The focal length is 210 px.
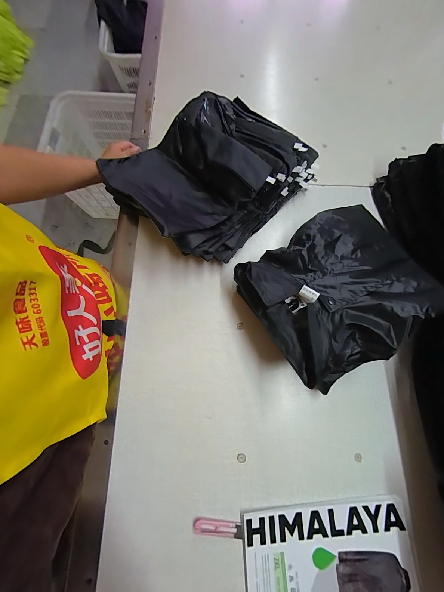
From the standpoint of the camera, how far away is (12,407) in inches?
6.52

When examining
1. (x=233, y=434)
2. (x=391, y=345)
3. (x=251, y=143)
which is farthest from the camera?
(x=251, y=143)

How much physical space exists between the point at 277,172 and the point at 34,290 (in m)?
0.471

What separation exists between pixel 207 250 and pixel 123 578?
1.869 ft

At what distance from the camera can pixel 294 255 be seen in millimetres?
395

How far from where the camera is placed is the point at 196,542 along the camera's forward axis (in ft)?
1.160

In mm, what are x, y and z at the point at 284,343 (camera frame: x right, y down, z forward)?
(103, 78, 341)

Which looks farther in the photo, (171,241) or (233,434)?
(171,241)

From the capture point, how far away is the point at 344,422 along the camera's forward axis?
0.412 metres

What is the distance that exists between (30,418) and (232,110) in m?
0.625

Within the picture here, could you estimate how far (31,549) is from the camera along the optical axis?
162 millimetres

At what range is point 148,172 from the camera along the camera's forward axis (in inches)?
18.46

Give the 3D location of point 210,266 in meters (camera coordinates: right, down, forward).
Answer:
(-0.026, -0.067, 0.468)

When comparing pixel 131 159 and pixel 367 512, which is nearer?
pixel 367 512

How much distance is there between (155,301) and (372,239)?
1.513 ft

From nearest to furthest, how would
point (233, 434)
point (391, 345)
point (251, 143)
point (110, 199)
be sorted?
1. point (391, 345)
2. point (233, 434)
3. point (251, 143)
4. point (110, 199)

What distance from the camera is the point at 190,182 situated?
0.488 metres

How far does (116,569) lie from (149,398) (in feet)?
0.849

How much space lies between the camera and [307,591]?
342 millimetres

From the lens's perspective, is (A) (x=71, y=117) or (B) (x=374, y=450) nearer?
(B) (x=374, y=450)

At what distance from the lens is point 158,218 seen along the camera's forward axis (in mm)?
364

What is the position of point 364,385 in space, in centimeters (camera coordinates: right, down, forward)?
(29.6, 18.5, 43.1)

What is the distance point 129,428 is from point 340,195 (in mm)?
715
